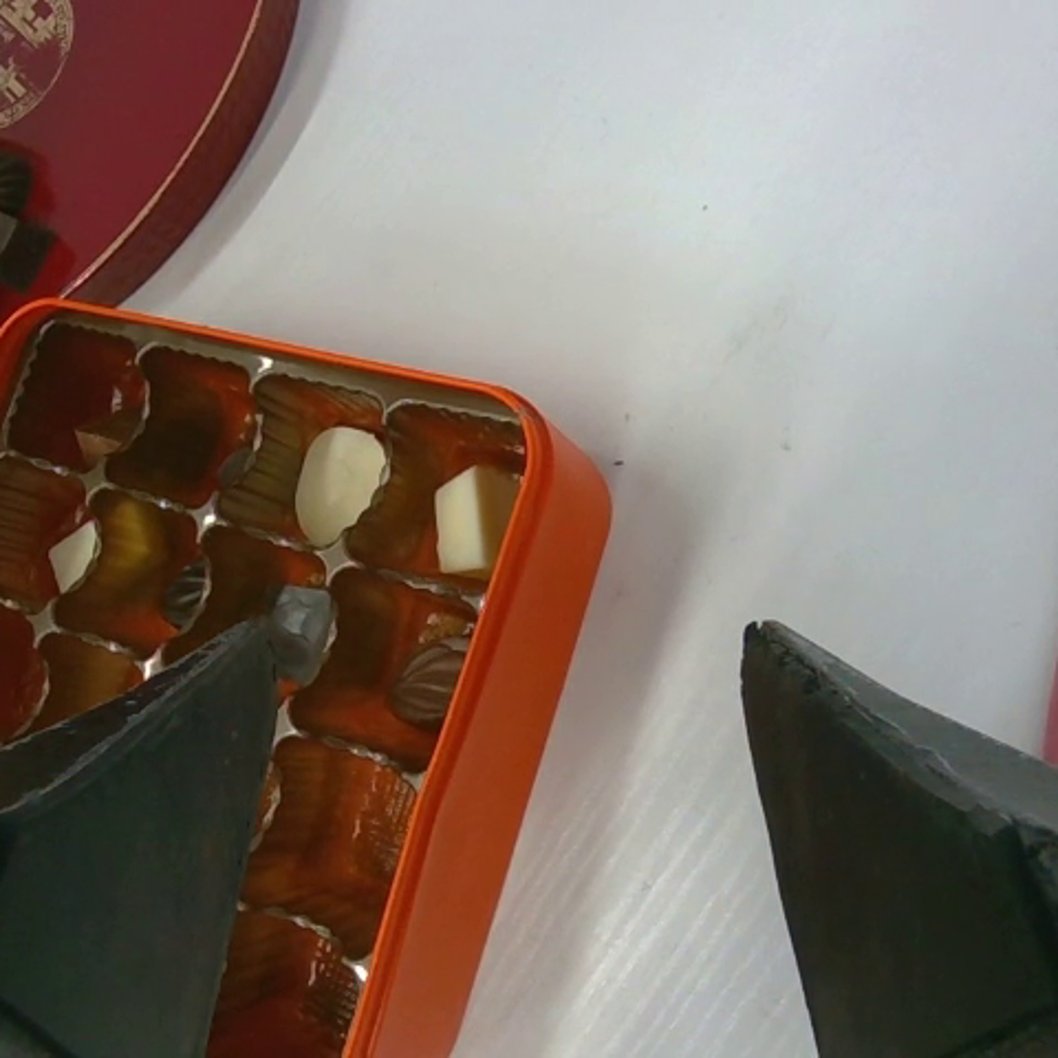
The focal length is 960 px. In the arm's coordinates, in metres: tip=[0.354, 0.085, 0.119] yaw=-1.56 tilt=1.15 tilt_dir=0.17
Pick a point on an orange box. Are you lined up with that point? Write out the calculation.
Orange box: pixel (452, 424)
Spot straight below the gripper: (650, 689)
Error right in the image: about -0.039 m
Error up in the image: about 0.063 m
Image right, in the arm's axes = (cos(yaw), sin(yaw)) = (cos(-1.56), sin(-1.56)) = (0.011, -1.000)
Image up, in the arm's axes = (-sin(yaw), cos(yaw)) = (1.000, 0.011)
Move = error right * image right + error up * image up = -0.039 * (0.011, -1.000) + 0.063 * (1.000, 0.011) = (0.063, 0.040) m
New position = tip + move = (0.354, 0.085) + (0.063, 0.040) = (0.417, 0.125) m
Distance to move = sqrt(0.063^2 + 0.040^2) = 0.075 m
Lined up (within 0.02 m)? 0.075 >= 0.02, so no
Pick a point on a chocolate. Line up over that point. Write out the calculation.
Chocolate: pixel (3, 243)
Spot straight below the gripper: (650, 689)
Error right in the image: about -0.231 m
Error up in the image: about 0.166 m
Image right, in the arm's axes = (cos(yaw), sin(yaw)) = (cos(-1.56), sin(-1.56)) = (0.011, -1.000)
Image up, in the arm's axes = (-sin(yaw), cos(yaw)) = (1.000, 0.011)
Move = error right * image right + error up * image up = -0.231 * (0.011, -1.000) + 0.166 * (1.000, 0.011) = (0.163, 0.233) m
New position = tip + move = (0.354, 0.085) + (0.163, 0.233) = (0.517, 0.318) m
Distance to move = sqrt(0.163^2 + 0.233^2) = 0.284 m
Already lined up (within 0.02 m)? 0.284 >= 0.02, so no
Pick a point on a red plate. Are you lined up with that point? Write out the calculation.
Red plate: pixel (120, 87)
Spot straight below the gripper: (650, 689)
Error right in the image: about -0.197 m
Error up in the image: about 0.232 m
Image right, in the arm's axes = (cos(yaw), sin(yaw)) = (cos(-1.56), sin(-1.56)) = (0.011, -1.000)
Image up, in the arm's axes = (-sin(yaw), cos(yaw)) = (1.000, 0.011)
Move = error right * image right + error up * image up = -0.197 * (0.011, -1.000) + 0.232 * (1.000, 0.011) = (0.230, 0.200) m
New position = tip + move = (0.354, 0.085) + (0.230, 0.200) = (0.584, 0.285) m
Distance to move = sqrt(0.230^2 + 0.200^2) = 0.305 m
Lined up (within 0.02 m)? 0.305 >= 0.02, so no
